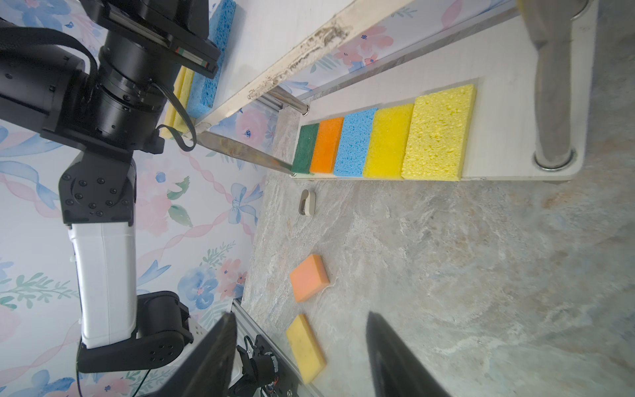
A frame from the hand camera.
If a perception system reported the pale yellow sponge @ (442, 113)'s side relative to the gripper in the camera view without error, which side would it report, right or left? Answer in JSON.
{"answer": "right"}
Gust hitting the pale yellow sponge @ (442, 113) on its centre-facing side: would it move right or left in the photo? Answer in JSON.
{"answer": "right"}
